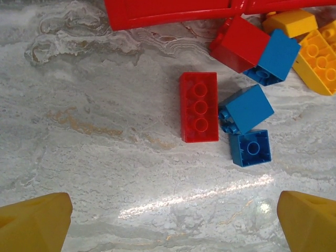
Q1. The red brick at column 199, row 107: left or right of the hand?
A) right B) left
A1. A

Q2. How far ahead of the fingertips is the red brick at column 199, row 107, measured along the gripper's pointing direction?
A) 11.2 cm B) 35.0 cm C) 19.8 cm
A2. A

